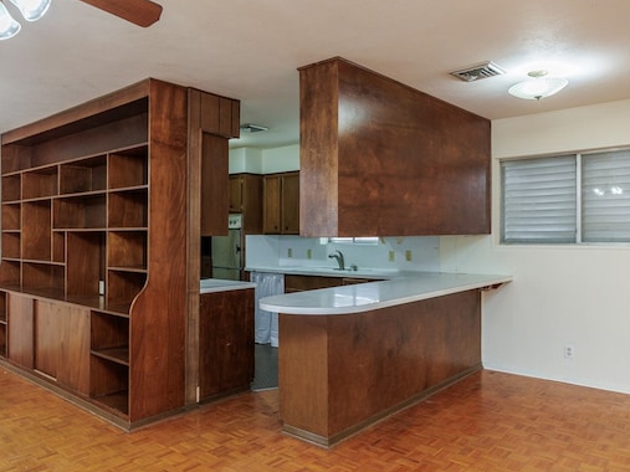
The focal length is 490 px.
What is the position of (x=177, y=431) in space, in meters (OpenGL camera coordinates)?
(-0.93, -1.32, -3.32)

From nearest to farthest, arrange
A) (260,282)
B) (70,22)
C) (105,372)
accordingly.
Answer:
(70,22), (105,372), (260,282)

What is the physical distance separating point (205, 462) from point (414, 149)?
260cm

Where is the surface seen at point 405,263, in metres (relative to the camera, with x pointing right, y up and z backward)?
(1.02, -0.31, -5.47)

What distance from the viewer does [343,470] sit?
277cm

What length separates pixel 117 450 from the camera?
3036 mm

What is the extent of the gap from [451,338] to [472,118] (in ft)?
6.70

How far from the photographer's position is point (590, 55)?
3024 mm

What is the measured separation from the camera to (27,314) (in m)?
4.61

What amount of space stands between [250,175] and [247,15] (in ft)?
13.2

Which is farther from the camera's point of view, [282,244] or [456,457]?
[282,244]

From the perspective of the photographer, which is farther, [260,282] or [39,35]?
[260,282]

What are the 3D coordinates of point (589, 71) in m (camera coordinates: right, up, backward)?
(1.88, 1.13, -3.33)

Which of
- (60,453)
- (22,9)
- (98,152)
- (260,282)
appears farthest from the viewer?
(260,282)

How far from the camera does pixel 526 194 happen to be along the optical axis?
15.6 feet

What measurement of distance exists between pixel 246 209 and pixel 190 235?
2695 millimetres

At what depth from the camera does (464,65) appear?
3.18 metres

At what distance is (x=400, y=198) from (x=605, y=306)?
2.15 m

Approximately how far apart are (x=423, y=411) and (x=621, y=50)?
9.09 feet

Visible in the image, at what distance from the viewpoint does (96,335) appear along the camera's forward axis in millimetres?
3768

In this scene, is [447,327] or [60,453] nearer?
[60,453]

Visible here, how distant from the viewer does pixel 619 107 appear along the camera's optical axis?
410cm

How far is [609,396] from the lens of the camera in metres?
4.01
